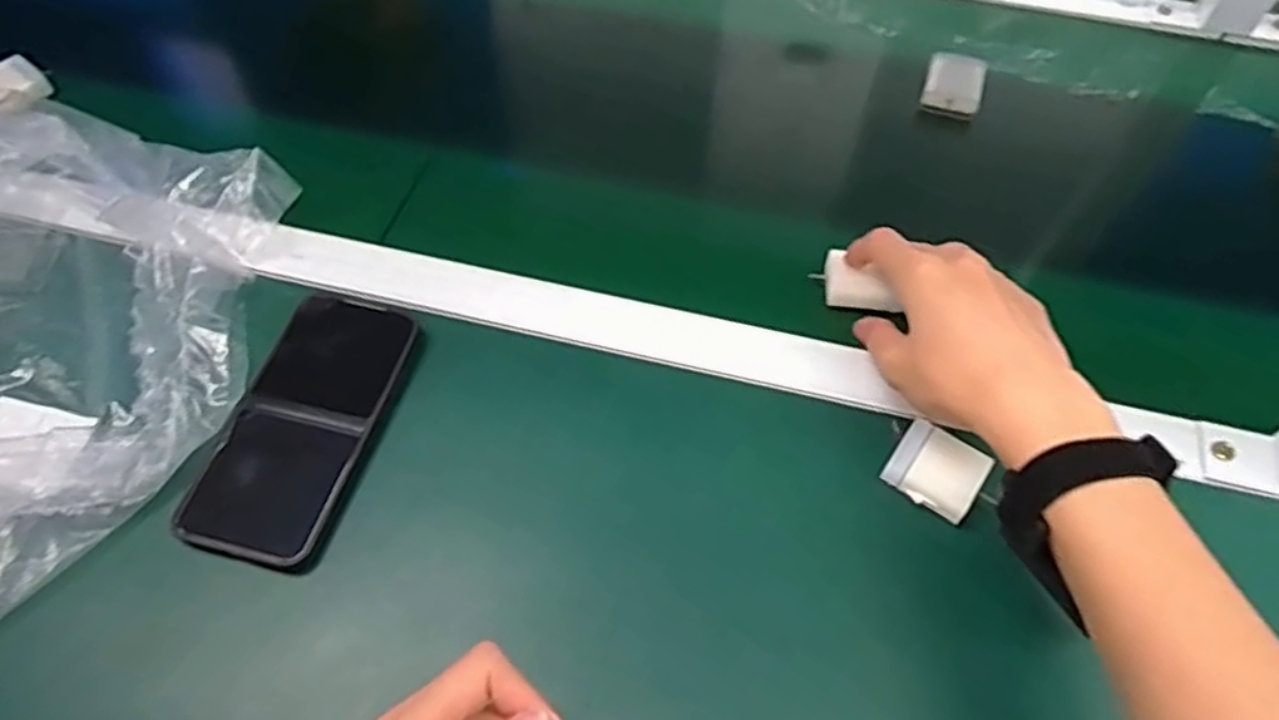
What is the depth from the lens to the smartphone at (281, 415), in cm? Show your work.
Opposite edges: (357, 300), (229, 556)
Real size parallel to the image plane ≈ 16.3 cm
Apparent size = √((357 − 229)² + (556 − 300)²) = 286 px
Focal length ≈ 830 px
Depth = focal length × real size ÷ apparent size = 830 × 16.3 ÷ 286 = 47.3 cm
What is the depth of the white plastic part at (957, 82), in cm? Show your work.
Opposite edges: (962, 54), (946, 115)
Real size parallel to the image plane ≈ 5.0 cm
Apparent size = √((962 − 946)² + (115 − 54)²) = 63 px
Depth = focal length × real size ÷ apparent size = 830 × 5.0 ÷ 63 = 65.9 cm
